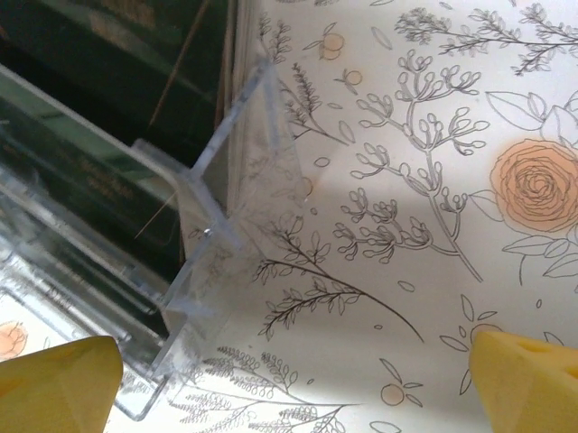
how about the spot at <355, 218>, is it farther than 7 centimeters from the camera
Yep.
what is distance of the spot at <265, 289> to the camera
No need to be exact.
The spot at <265, 289> sits about 14 centimeters away.
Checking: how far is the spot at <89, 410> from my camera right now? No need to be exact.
Close to 8 centimeters.
